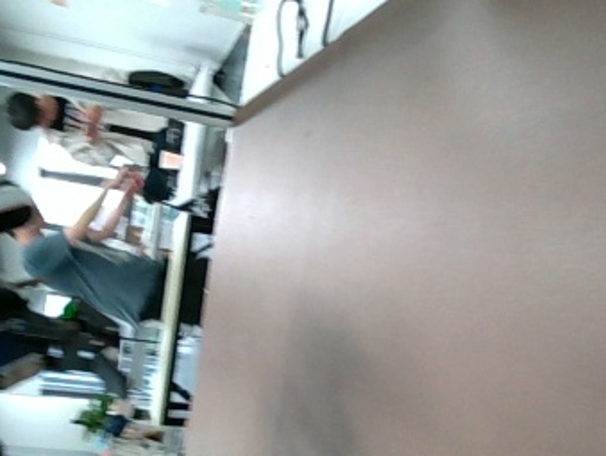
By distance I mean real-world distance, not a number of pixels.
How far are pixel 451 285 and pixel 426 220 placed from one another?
65 millimetres

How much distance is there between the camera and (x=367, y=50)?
0.658 metres

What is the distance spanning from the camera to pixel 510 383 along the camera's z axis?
0.334 meters

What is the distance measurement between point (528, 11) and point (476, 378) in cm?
20.1

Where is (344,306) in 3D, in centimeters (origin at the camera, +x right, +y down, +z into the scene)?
(3.6, 6.9, 60.2)

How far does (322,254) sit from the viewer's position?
0.691m

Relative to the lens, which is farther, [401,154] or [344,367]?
[344,367]

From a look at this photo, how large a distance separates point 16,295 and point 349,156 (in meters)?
0.320

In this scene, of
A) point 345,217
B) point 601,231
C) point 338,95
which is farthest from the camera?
point 338,95

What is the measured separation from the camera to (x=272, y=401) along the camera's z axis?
2.593 ft

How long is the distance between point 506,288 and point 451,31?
208 mm

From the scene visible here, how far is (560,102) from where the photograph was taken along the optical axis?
34.0 cm

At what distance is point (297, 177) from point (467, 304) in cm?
47.9

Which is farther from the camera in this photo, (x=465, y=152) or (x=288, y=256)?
(x=288, y=256)

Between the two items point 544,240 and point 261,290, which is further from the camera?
point 261,290

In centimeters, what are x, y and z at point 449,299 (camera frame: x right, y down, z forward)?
(8.9, 4.4, 41.5)

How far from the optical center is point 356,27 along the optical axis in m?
0.702

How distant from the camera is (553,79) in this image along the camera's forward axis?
13.75 inches

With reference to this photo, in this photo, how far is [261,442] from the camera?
80.7cm

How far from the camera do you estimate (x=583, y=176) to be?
1.022 ft

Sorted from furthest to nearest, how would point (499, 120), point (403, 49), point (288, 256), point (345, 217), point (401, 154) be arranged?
1. point (288, 256)
2. point (345, 217)
3. point (403, 49)
4. point (401, 154)
5. point (499, 120)

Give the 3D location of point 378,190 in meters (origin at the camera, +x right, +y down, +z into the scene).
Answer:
(0.061, -0.029, 0.567)

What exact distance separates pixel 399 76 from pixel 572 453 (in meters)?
0.359
